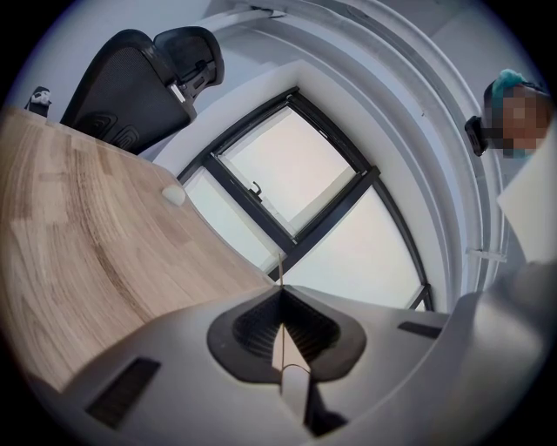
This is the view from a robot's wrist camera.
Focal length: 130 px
<question>The point at x=191, y=254 vs the point at x=385, y=172: is the first one farther from the camera?</question>
<answer>no</answer>
<question>At what distance from the camera does the point at x=187, y=230 appear?</question>
<answer>roughly 30.2 cm</answer>
<question>depth from camera for the point at x=361, y=118</question>
<answer>roughly 59.9 cm</answer>
<question>Please compare the point at x=172, y=195 and the point at x=319, y=277 and say which is nearer to the camera.</question>
<answer>the point at x=172, y=195</answer>
